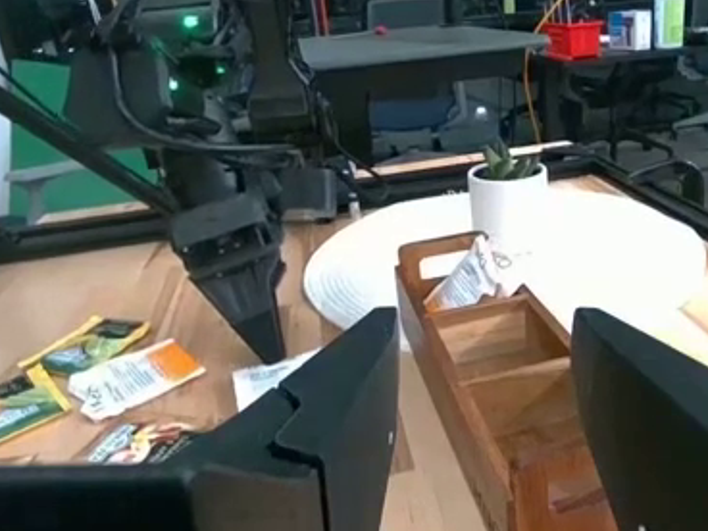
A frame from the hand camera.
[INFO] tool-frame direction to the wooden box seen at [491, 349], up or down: down
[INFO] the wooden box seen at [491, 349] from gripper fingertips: 12 inches
